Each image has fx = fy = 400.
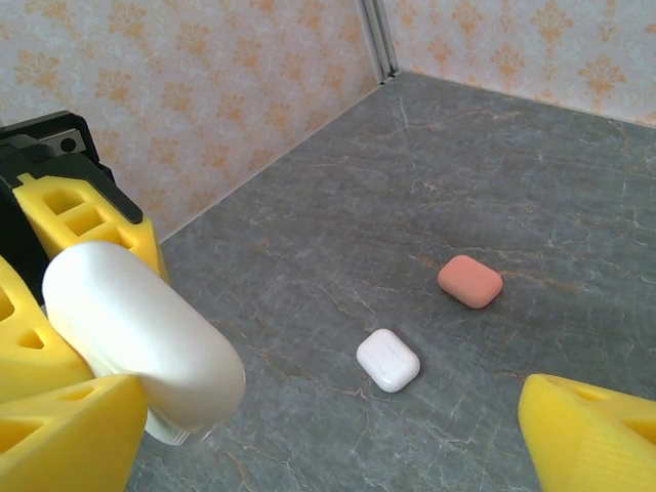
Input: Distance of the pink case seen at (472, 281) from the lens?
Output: Looks like 394 mm.
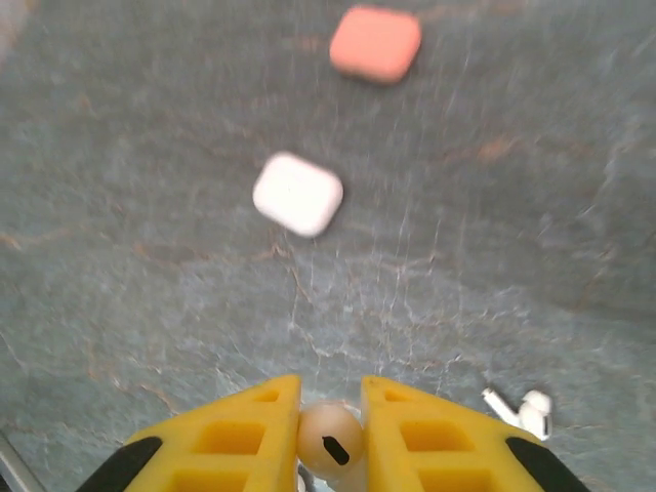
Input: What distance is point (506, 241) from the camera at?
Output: It's 225 mm away.
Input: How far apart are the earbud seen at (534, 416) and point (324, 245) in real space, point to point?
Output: The distance is about 150 mm.
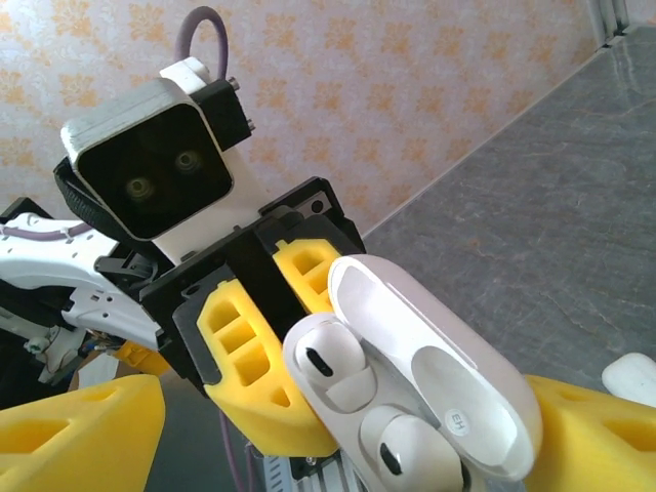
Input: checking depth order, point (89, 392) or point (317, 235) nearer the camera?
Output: Point (89, 392) is the nearer one.
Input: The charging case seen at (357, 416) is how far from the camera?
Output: The charging case seen at (357, 416) sits about 91 mm away.
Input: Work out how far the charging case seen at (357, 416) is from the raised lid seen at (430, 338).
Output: About 26 mm.
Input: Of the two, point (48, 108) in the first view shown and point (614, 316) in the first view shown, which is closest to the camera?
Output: Pretty sure it's point (614, 316) in the first view shown.
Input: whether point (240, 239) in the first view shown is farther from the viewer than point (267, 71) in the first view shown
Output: No.
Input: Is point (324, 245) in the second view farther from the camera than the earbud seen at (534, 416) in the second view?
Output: Yes.
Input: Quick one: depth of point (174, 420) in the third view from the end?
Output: Somewhere near 95 mm.
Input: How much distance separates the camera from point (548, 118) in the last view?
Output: It's about 638 mm away.
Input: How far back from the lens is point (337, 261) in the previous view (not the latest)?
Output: 257 mm or so.
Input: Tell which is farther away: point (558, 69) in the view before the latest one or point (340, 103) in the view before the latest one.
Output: It would be point (340, 103) in the view before the latest one.
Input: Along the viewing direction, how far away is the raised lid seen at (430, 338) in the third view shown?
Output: That's 82 mm.
